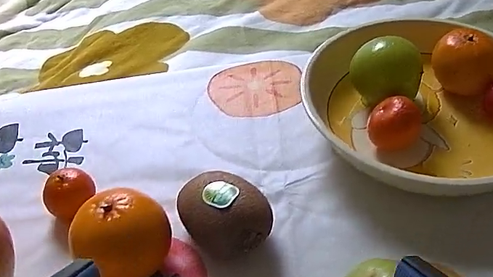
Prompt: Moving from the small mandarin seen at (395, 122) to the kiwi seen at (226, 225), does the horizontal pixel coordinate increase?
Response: no

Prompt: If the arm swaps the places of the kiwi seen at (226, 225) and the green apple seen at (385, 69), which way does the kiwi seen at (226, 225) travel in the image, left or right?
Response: right

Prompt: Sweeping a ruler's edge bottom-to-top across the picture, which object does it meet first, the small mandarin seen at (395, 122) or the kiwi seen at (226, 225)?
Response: the kiwi

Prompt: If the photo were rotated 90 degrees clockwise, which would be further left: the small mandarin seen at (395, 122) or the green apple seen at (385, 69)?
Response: the small mandarin

